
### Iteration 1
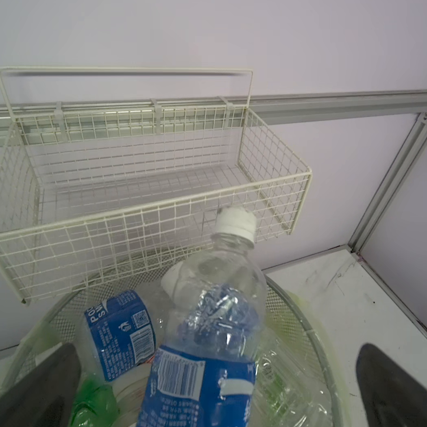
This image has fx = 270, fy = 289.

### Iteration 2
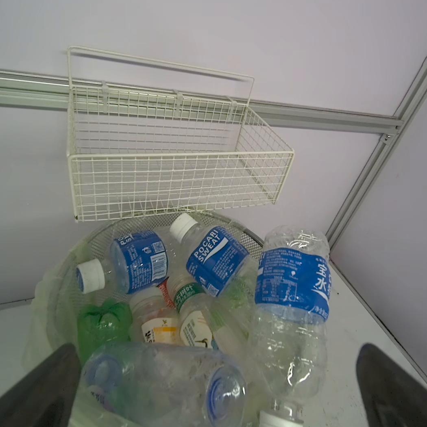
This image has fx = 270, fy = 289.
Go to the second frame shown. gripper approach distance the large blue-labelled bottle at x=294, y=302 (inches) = 4
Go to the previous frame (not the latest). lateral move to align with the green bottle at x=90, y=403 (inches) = 5 to the left
